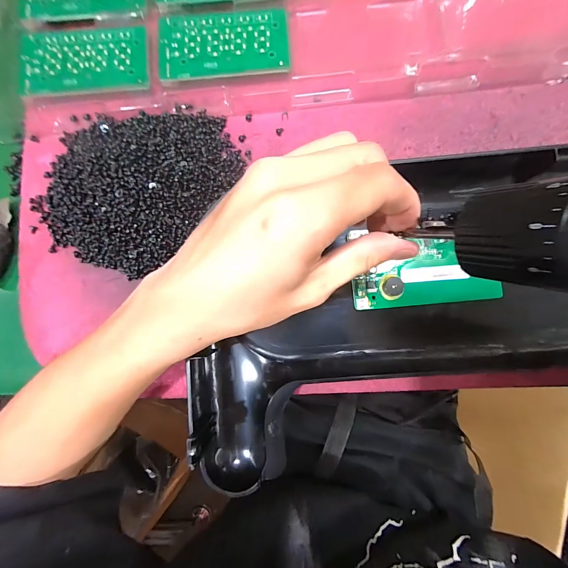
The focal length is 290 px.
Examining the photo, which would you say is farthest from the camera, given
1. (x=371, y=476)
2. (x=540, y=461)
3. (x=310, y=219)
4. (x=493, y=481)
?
(x=493, y=481)

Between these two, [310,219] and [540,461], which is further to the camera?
[540,461]

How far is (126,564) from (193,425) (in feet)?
0.425

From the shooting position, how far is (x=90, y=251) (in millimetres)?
228

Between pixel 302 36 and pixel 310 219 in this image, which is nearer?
pixel 310 219

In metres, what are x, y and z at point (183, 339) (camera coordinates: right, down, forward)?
(-0.050, 0.028, 0.144)

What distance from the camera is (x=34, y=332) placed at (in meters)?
0.232

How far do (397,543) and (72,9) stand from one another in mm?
556

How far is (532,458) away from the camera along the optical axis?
46.3 centimetres

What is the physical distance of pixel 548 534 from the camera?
427 millimetres

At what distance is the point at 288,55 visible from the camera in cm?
23.6

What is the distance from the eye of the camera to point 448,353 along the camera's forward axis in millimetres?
216

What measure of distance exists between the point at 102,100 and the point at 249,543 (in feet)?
1.289

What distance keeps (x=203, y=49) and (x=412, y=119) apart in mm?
178

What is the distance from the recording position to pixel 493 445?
20.22 inches

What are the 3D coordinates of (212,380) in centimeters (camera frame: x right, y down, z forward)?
(-5.1, 6.9, 20.9)

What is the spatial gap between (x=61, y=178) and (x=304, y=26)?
0.760 ft

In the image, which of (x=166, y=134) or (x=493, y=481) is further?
(x=493, y=481)

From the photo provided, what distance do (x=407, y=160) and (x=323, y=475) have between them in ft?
1.148

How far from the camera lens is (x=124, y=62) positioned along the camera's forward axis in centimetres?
23.8

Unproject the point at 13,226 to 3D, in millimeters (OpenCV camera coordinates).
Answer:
(-224, -48, 241)

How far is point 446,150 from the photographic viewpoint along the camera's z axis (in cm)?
23.4

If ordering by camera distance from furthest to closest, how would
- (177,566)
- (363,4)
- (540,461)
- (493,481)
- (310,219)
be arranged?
(493,481)
(540,461)
(363,4)
(177,566)
(310,219)
